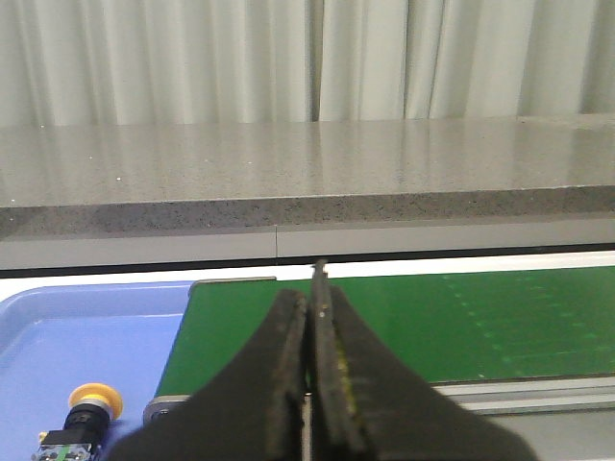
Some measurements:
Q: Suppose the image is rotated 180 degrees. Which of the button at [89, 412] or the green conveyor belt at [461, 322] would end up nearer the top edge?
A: the button
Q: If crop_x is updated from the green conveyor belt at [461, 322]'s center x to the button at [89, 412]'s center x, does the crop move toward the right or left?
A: left
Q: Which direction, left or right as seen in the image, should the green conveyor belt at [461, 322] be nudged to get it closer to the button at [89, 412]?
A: left
